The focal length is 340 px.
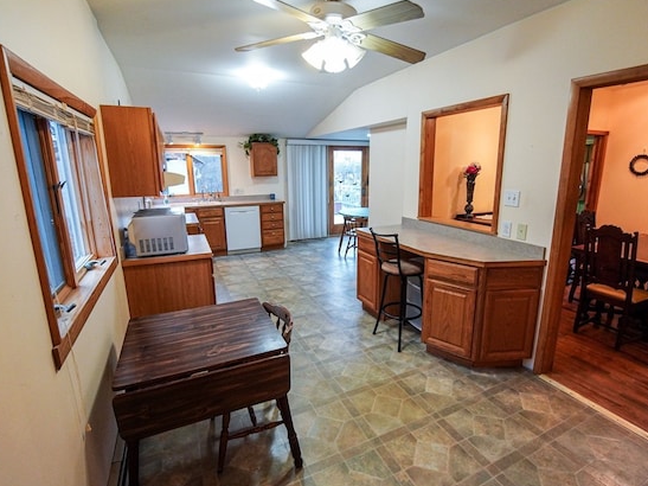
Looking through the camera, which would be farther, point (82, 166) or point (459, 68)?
point (459, 68)

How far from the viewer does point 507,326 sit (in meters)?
2.51

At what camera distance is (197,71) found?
387cm

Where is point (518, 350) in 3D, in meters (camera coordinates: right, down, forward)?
(1.51, 0.83, 2.55)

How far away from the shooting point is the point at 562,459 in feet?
5.86

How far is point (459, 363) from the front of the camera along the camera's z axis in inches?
106

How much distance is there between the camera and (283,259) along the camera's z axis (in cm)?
598

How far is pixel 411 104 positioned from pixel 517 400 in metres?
2.83

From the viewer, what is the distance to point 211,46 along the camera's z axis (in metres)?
3.15

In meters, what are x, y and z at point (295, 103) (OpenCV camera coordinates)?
(-0.41, -2.08, 5.13)

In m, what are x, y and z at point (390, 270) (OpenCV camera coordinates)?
(0.59, 0.25, 2.96)

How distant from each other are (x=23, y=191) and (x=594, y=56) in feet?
9.38

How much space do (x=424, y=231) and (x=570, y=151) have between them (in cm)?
154

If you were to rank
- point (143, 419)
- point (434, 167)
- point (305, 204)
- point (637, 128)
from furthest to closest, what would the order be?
point (305, 204)
point (637, 128)
point (434, 167)
point (143, 419)

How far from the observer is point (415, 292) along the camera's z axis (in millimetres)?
3522

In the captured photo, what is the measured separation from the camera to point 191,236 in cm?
371

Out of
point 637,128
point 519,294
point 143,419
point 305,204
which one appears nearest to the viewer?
point 143,419

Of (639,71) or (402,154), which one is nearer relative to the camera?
(639,71)

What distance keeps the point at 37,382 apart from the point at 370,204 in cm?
402

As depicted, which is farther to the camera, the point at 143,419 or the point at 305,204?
the point at 305,204

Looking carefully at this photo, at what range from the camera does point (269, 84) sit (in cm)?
440

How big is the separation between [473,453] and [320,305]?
2.31 m

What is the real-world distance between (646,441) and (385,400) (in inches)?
59.6
